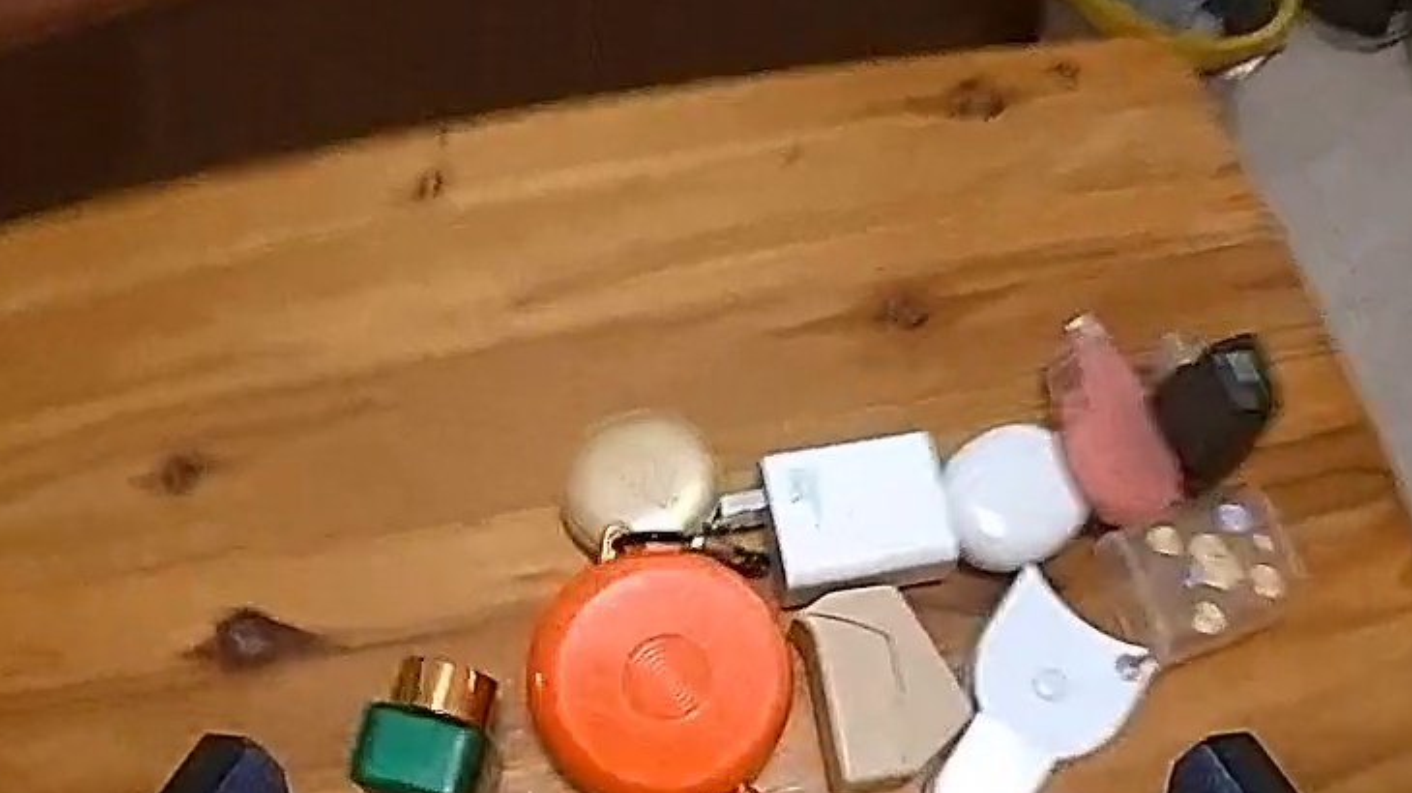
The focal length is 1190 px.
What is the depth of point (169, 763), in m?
0.344
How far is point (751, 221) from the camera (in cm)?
44.3
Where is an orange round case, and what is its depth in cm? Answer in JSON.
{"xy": [664, 681], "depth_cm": 32.2}
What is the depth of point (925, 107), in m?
0.472
